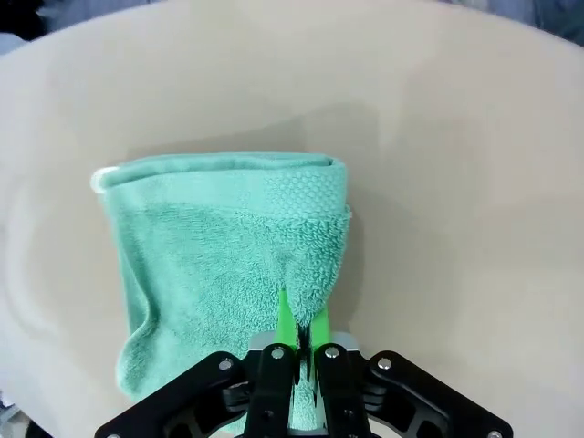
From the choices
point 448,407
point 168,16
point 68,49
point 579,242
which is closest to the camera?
point 448,407

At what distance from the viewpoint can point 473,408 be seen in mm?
72

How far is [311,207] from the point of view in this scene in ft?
0.408

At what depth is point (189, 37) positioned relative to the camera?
183 mm

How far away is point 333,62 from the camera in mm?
168

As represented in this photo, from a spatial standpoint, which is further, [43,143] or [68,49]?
[43,143]

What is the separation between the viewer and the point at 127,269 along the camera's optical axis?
0.189 metres

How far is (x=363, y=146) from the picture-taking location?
0.574ft

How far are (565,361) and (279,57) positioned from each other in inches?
11.26

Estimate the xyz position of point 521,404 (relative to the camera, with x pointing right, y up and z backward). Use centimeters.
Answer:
(17.4, -13.6, -18.3)

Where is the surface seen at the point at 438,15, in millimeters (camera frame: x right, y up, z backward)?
(81, 118, -146)

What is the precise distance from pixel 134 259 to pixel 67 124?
148mm

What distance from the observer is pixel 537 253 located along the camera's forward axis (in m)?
0.162

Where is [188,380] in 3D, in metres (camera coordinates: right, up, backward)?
(-0.032, -0.047, -0.090)

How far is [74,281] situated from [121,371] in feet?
0.401

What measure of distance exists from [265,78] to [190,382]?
161 mm

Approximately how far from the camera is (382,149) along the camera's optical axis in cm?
17.3

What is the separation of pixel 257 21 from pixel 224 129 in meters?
0.070

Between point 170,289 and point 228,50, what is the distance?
0.147m

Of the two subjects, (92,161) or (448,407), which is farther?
(92,161)

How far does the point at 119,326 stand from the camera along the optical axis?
255mm

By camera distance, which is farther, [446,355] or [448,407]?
[446,355]

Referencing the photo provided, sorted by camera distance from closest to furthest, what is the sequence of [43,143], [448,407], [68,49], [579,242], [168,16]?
[448,407], [579,242], [168,16], [68,49], [43,143]
